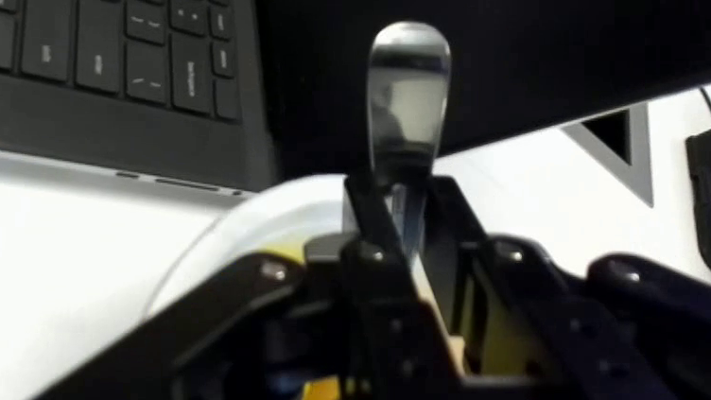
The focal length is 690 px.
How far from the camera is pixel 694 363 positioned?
118 millimetres

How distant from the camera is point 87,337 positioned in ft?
0.680

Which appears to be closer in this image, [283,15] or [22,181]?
[22,181]

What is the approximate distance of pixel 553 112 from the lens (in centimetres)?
24.2

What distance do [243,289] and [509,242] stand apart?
0.052m

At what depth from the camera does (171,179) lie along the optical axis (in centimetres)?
23.8

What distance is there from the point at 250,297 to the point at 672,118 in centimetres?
54.7

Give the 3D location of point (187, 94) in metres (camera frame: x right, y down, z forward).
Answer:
(-0.063, -0.040, 0.254)

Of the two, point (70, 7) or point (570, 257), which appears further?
point (570, 257)

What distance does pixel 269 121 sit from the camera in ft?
0.924

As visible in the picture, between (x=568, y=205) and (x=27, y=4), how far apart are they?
320mm

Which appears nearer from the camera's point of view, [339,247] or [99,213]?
[339,247]

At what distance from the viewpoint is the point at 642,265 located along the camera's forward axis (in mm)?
129

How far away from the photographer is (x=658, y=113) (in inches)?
22.52

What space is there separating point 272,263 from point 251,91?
168 mm

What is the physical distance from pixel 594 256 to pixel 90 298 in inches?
11.96

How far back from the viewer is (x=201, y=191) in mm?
254

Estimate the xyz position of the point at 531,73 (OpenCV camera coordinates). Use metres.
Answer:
(0.060, -0.044, 0.247)

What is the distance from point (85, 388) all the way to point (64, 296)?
0.128 meters

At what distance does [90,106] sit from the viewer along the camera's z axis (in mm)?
225

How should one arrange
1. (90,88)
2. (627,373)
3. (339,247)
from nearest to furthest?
1. (627,373)
2. (339,247)
3. (90,88)

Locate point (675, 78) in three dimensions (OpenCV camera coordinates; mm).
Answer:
(99, -39, 230)

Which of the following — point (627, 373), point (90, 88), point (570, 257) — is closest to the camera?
point (627, 373)
